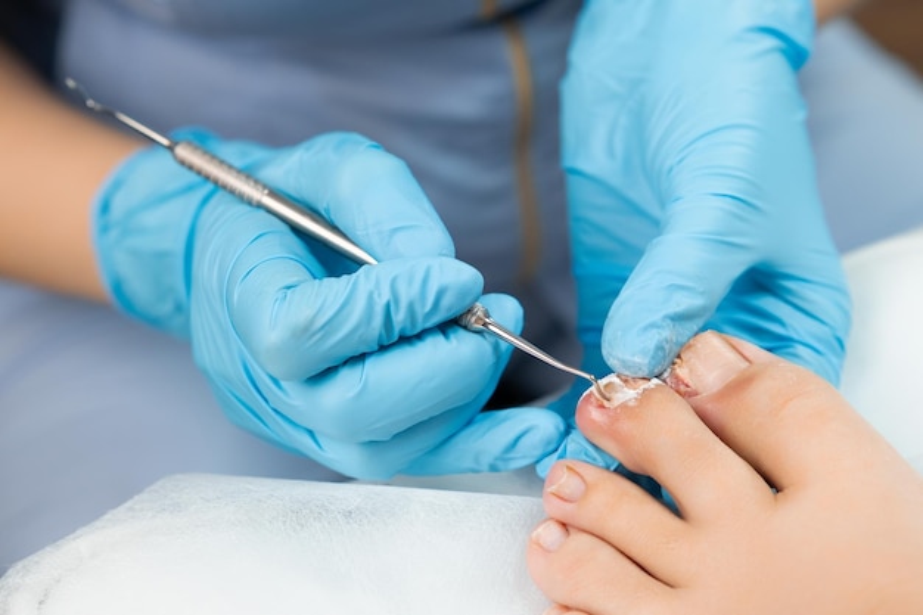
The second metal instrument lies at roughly 14 inches from the camera.
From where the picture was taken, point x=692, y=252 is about 14 inches away.
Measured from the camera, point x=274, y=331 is 13 inches away.
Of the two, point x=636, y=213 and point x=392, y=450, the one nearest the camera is point x=392, y=450.
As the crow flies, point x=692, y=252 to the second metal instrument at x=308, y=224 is 4 inches.
